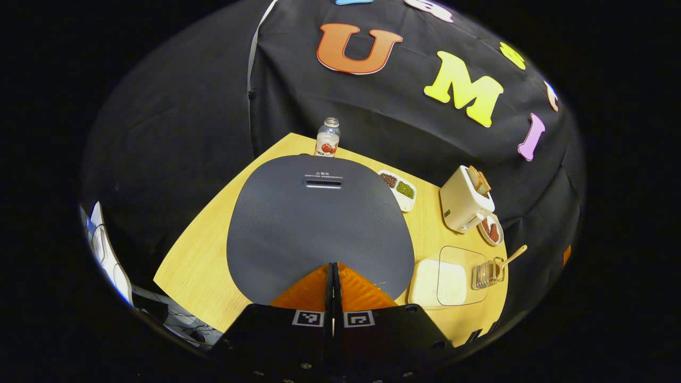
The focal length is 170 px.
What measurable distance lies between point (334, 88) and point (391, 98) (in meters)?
0.214

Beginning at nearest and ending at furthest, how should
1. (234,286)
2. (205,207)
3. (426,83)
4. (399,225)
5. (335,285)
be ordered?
(335,285)
(399,225)
(234,286)
(205,207)
(426,83)

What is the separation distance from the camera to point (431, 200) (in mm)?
530

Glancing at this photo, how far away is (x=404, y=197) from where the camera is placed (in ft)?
1.621

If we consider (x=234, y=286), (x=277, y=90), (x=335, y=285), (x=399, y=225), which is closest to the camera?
(x=335, y=285)

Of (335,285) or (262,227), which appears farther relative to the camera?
(262,227)

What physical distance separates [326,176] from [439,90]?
60.0 cm

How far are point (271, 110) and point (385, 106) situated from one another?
485mm

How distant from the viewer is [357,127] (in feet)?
2.001

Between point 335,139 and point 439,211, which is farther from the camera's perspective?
point 439,211

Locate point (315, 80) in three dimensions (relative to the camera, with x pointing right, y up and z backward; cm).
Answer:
(-9.1, 49.3, -50.5)

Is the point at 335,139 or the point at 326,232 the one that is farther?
the point at 335,139

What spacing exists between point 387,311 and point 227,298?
0.312m

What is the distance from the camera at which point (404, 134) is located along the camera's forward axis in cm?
58.6

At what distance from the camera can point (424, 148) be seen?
601 millimetres

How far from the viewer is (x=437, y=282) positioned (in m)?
0.285

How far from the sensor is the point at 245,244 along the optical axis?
146mm

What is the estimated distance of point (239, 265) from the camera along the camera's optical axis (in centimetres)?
13.0

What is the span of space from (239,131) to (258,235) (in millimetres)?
712

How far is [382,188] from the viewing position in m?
0.236

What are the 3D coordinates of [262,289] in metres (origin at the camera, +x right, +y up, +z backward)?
(-0.071, -0.100, -0.120)

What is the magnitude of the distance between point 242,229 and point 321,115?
23.42 inches

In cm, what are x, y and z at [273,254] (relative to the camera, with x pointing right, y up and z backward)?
(-6.5, -6.8, -14.7)
